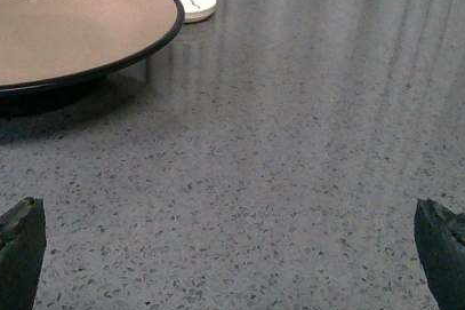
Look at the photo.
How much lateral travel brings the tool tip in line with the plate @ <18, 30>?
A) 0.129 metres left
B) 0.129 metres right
A) 0.129 metres left
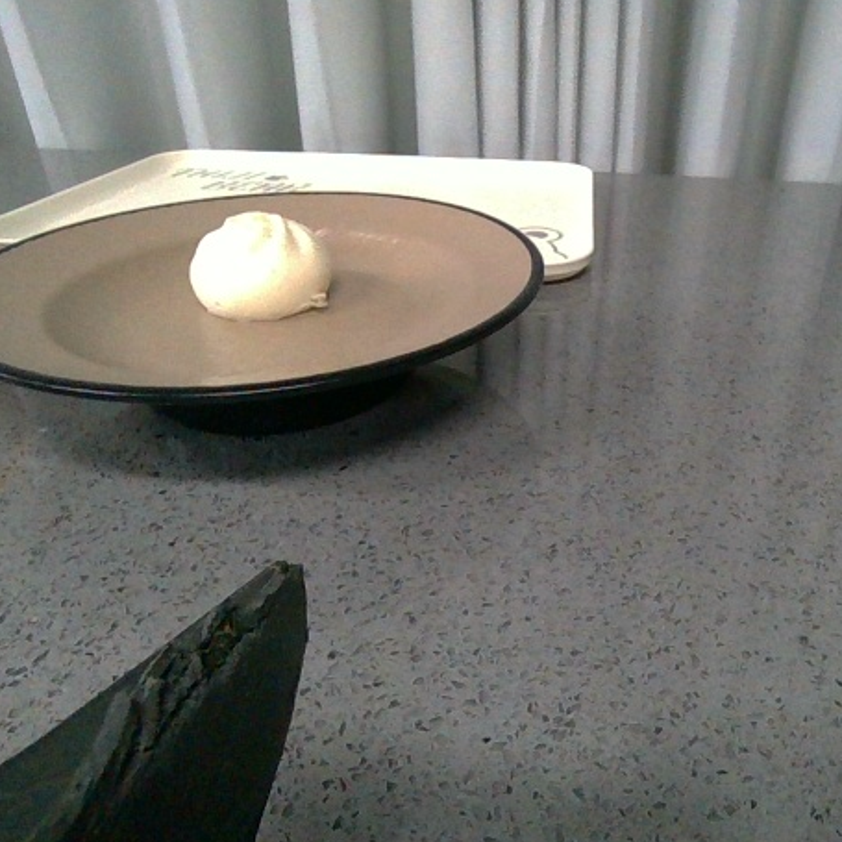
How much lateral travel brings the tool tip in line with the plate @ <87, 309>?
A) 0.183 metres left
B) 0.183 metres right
A) 0.183 metres left
